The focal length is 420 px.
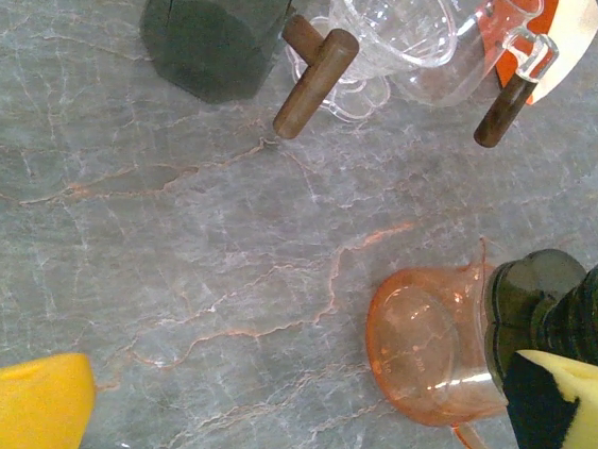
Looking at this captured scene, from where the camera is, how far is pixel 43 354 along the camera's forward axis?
19.2cm

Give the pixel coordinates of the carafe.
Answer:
(429,342)

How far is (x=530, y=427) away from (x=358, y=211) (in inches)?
9.20

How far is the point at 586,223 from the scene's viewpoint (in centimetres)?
46.8

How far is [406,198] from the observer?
1.124ft

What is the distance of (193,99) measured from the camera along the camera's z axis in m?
0.277

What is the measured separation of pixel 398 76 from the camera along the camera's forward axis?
391 mm

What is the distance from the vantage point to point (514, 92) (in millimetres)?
333

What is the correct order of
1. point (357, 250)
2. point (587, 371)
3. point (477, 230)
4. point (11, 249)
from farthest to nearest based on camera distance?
point (477, 230) > point (357, 250) > point (11, 249) > point (587, 371)

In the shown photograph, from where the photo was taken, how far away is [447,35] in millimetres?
302

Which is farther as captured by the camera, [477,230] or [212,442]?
[477,230]

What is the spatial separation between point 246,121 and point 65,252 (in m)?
0.145

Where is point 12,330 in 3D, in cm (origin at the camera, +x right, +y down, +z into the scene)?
(-13.3, 4.9, 19.0)

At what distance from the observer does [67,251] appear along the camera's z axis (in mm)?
212

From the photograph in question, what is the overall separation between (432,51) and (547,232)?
0.239 metres

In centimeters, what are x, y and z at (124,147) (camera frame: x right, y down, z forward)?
(-10.3, -4.5, 24.4)

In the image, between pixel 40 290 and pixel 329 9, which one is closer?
pixel 40 290
